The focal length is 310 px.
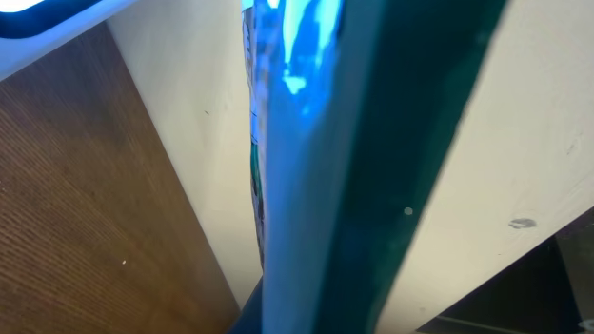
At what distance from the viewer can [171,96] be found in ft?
0.80

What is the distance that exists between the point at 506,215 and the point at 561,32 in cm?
16.9

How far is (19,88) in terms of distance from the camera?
0.503ft

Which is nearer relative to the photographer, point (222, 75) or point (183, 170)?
point (222, 75)

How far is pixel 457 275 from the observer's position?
379 mm

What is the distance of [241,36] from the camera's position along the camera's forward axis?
193mm

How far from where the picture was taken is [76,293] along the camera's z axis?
0.21 meters

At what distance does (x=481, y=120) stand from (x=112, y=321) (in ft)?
1.08

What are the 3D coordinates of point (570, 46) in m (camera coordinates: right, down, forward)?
(0.144, -0.064, 0.164)

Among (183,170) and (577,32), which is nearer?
(577,32)

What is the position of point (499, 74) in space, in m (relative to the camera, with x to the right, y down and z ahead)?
(0.119, -0.054, 0.182)

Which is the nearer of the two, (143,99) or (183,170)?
(143,99)

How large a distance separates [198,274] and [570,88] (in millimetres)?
448

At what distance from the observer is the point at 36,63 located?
6.32 inches

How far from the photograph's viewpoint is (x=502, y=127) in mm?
209

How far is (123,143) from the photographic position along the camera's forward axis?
0.24m

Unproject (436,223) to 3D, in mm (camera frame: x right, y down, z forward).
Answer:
(137, 55, 305)

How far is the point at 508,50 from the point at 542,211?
0.539 feet

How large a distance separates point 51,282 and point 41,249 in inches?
1.03

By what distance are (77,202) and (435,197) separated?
11.00 inches

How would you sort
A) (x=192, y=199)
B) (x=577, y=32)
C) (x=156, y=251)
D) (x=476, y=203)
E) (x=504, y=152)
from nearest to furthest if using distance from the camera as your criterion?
(x=577, y=32) → (x=504, y=152) → (x=476, y=203) → (x=156, y=251) → (x=192, y=199)

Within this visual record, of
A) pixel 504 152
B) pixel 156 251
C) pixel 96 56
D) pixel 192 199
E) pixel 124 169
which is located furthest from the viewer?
pixel 192 199

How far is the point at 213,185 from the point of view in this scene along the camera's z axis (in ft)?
1.08
